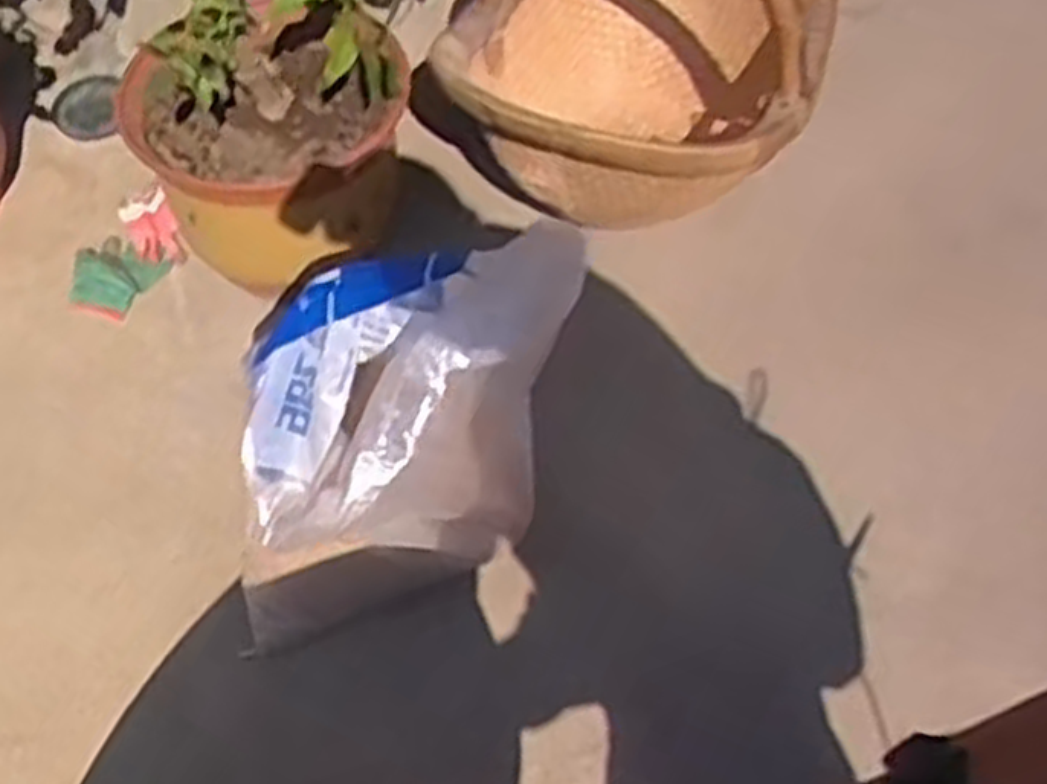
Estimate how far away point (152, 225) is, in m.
1.68
